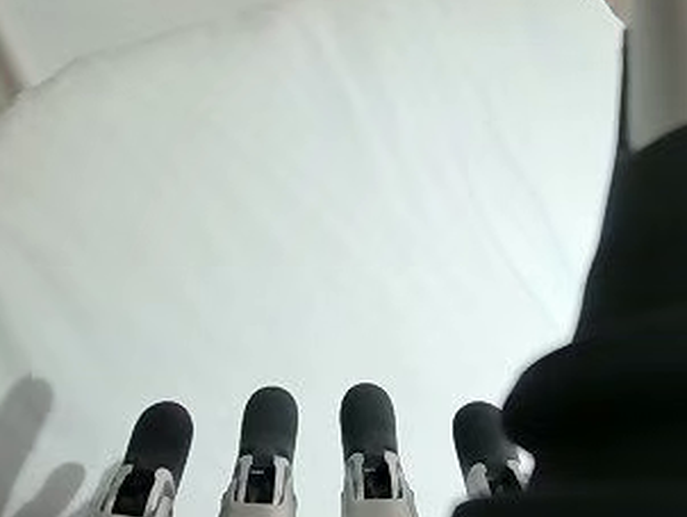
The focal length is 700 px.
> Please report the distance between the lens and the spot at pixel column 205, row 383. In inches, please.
Approximately 13.2 inches
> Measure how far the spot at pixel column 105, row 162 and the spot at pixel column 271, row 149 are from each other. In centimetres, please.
Approximately 10.2 centimetres
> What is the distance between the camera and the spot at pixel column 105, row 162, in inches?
Approximately 14.4 inches
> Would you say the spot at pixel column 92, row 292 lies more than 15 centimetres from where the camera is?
Yes
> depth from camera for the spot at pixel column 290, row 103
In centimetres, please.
Approximately 45.4 centimetres
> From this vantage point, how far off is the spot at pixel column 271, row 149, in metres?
Approximately 0.425 metres
